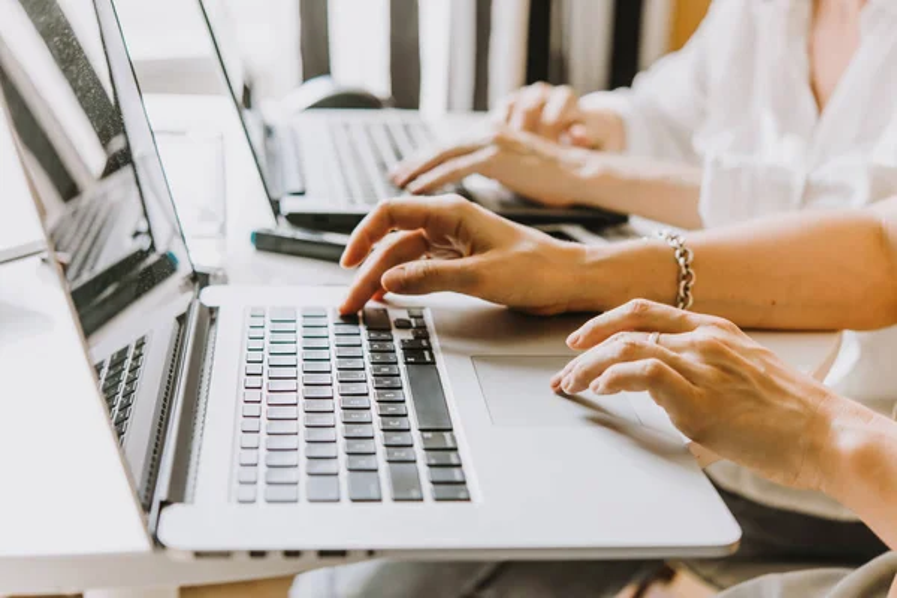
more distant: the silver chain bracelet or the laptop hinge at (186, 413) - The silver chain bracelet.
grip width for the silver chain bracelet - 0.9 cm.
